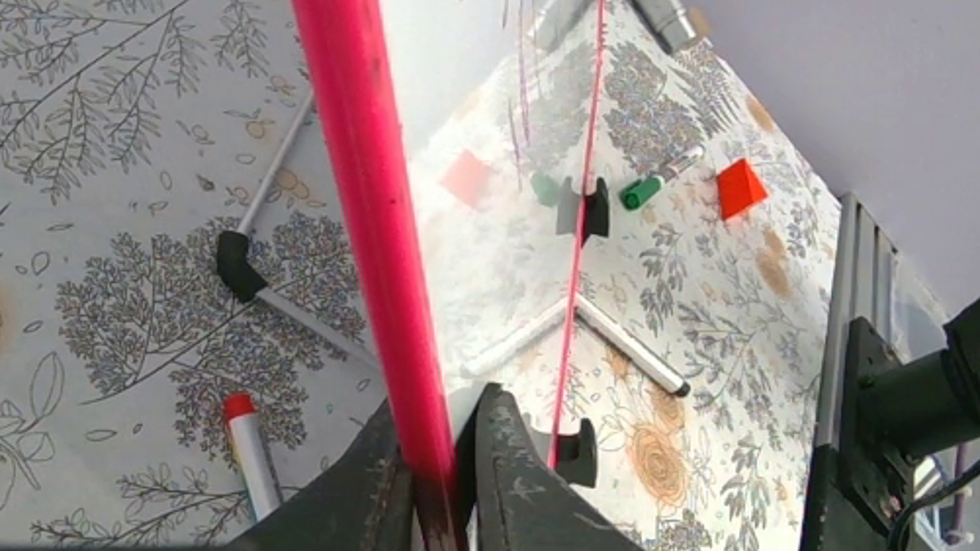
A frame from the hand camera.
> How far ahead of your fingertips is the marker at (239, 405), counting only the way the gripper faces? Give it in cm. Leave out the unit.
6.6
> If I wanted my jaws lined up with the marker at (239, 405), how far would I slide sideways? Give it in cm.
left 6.6
